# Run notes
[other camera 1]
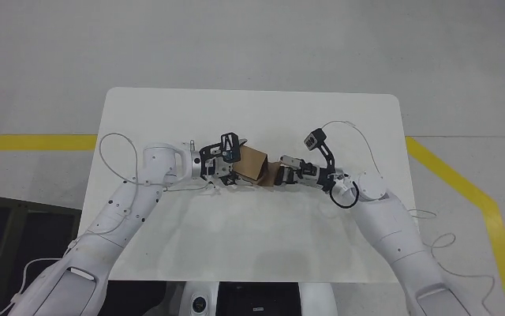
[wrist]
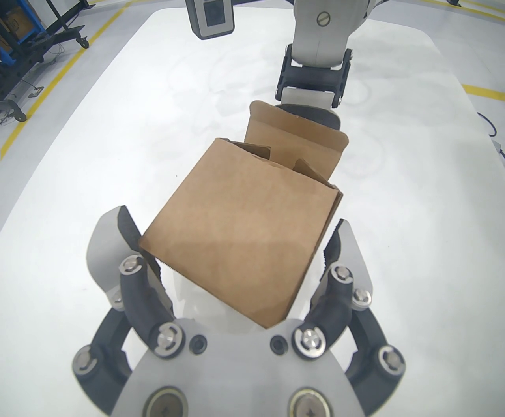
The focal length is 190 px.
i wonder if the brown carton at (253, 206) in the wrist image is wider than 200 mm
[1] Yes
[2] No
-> 2
